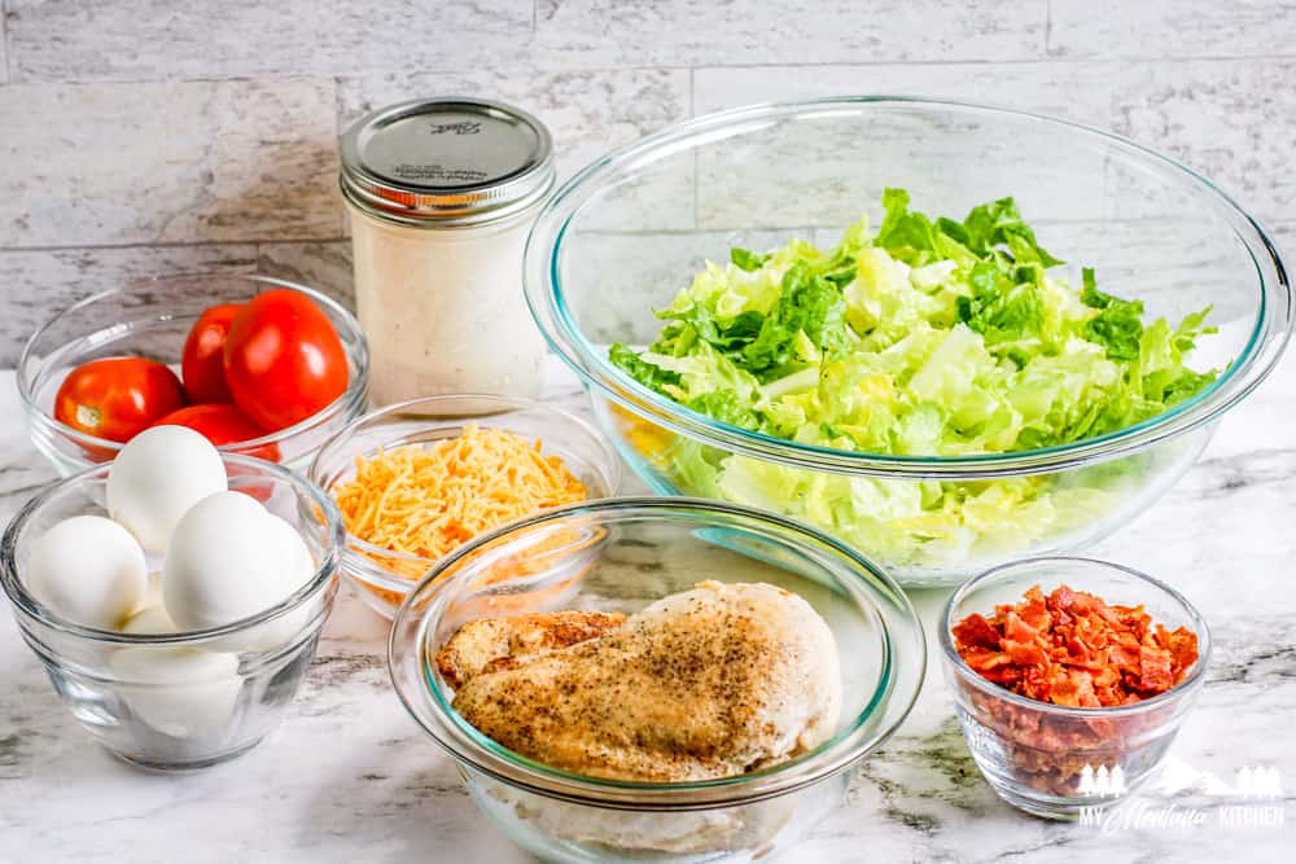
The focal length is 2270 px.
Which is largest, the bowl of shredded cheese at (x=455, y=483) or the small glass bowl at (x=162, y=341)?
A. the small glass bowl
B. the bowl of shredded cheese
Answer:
A
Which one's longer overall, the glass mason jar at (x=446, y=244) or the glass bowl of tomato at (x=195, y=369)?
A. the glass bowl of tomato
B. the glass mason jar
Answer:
A
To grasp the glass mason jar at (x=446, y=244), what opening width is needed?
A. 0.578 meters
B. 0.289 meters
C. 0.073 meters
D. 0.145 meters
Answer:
C
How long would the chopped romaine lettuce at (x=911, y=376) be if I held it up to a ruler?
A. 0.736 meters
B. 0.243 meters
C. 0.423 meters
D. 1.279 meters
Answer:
B
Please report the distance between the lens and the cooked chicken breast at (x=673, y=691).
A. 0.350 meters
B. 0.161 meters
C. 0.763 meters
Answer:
C
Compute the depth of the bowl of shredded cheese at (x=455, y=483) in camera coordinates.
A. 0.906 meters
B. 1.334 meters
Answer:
A
